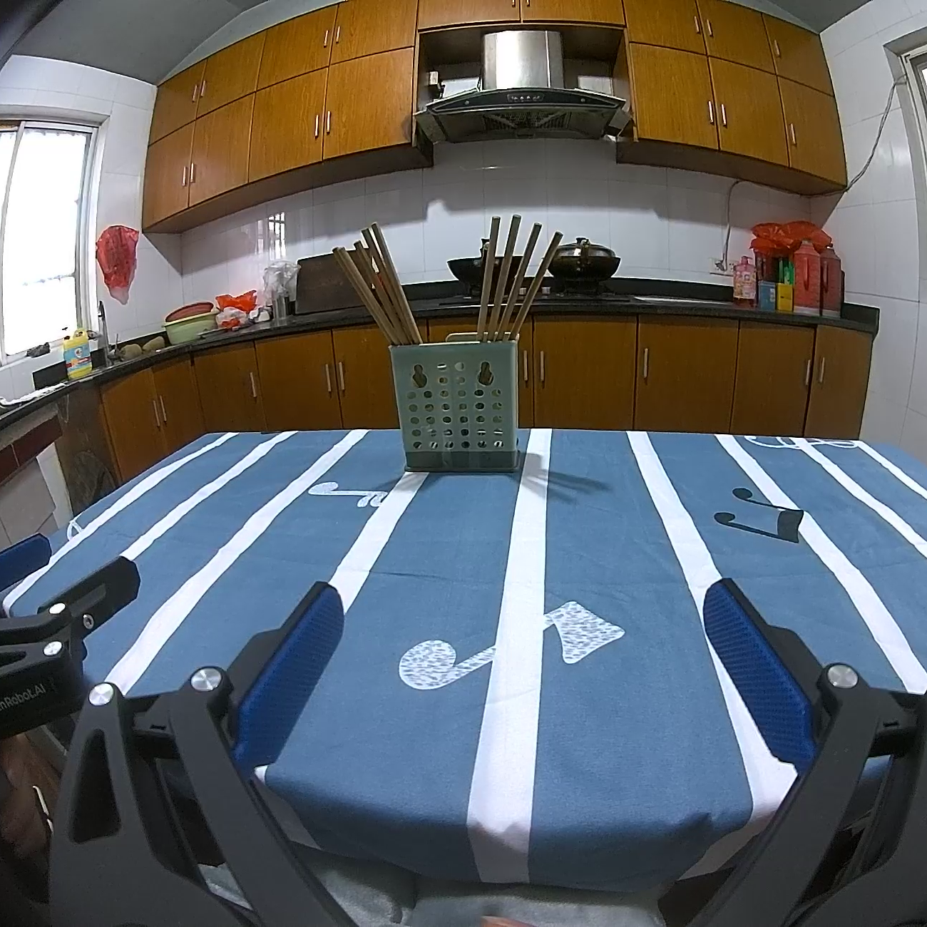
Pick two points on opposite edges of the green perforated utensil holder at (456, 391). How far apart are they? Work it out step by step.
True span: about 13.0 cm
Edge pixels: (397, 404), (517, 401)
Span in the image = sqrt((517 - 397)^2 + (404 - 401)^2) = 120 px
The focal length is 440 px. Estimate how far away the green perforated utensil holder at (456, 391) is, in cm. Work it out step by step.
Depth = focal length * true span / span in the image = 440 * 13.0 / 120 = 47.7 cm
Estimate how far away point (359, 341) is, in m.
1.52
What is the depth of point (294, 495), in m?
0.43
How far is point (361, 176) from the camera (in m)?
1.72
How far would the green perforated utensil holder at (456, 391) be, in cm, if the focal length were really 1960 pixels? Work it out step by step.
Depth = focal length * true span / span in the image = 1960 * 13.0 / 120 = 212.3 cm
